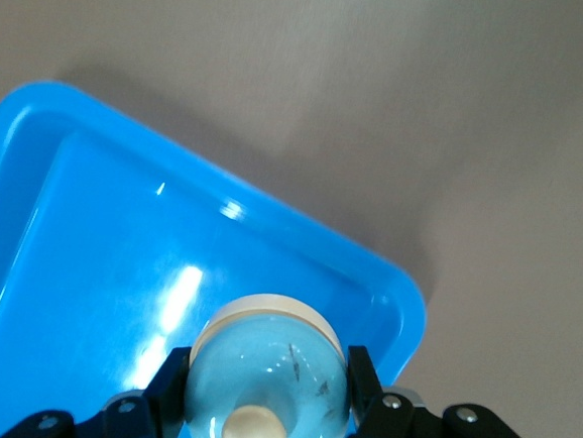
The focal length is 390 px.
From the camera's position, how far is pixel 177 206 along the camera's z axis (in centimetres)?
24.1

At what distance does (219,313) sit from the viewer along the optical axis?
6.10 inches

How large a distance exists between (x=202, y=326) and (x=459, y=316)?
0.546 feet

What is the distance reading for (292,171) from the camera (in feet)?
0.779

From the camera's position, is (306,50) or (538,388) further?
(538,388)

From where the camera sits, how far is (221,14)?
0.223m

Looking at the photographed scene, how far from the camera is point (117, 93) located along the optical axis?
23.4cm

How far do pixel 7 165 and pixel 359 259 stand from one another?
20.1 cm

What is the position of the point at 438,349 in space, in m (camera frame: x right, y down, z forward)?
(0.096, 0.086, 0.254)

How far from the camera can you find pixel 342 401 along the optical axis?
129 millimetres

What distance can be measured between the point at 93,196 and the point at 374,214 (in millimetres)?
175

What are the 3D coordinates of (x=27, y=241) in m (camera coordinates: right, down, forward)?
(-0.168, 0.015, 0.248)

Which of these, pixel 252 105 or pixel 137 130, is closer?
pixel 137 130

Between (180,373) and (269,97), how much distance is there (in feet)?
0.522

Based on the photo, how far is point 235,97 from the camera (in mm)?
231

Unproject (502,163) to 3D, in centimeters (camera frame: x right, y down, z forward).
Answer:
(12.6, -3.3, 23.0)

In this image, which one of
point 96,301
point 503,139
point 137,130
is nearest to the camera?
point 137,130

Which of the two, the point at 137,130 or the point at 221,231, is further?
the point at 221,231

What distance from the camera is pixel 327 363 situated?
130 mm

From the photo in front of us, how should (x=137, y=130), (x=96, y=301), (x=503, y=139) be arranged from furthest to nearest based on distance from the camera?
(x=96, y=301), (x=503, y=139), (x=137, y=130)

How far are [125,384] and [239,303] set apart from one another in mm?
164

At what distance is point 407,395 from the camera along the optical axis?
0.117 metres
